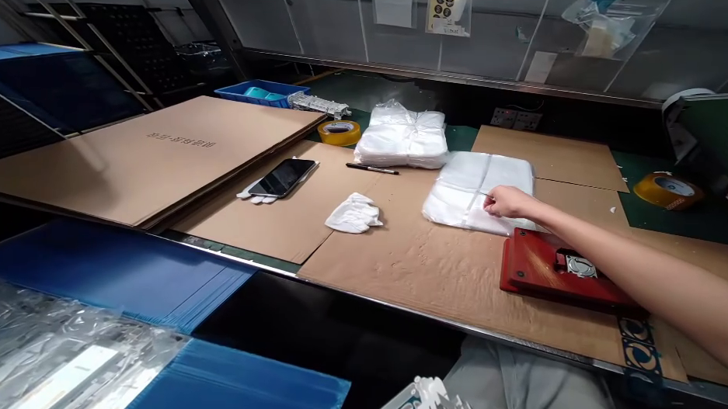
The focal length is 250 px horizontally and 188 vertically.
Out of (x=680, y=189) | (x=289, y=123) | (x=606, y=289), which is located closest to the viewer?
(x=606, y=289)

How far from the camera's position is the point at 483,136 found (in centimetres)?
66.8

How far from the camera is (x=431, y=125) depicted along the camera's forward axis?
65.7cm

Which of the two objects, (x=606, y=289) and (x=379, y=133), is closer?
(x=606, y=289)

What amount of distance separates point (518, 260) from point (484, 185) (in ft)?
0.833

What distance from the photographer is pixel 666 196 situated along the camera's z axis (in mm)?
402

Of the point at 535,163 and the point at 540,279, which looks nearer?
the point at 540,279

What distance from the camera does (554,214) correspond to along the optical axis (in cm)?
28.4

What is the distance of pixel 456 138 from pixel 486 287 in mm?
548

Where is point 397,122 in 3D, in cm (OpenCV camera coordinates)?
(8.8, -29.9, 66.9)

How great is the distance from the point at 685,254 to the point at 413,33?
87.3 centimetres

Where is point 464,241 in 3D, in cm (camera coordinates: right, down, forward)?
(17.9, 9.1, 42.8)

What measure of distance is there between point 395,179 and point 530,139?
468 millimetres

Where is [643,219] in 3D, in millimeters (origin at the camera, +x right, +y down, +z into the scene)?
(574, 47, 394)

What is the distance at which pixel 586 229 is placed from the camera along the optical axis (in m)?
0.245

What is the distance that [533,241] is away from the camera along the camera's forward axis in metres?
0.339

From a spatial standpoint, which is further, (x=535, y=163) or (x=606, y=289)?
(x=535, y=163)

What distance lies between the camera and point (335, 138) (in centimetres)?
71.5

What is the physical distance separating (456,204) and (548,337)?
304mm

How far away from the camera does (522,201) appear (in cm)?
32.7

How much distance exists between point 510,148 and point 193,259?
0.774 m

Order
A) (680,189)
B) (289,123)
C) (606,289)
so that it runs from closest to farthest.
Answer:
1. (606,289)
2. (680,189)
3. (289,123)

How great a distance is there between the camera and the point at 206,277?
1.676 ft
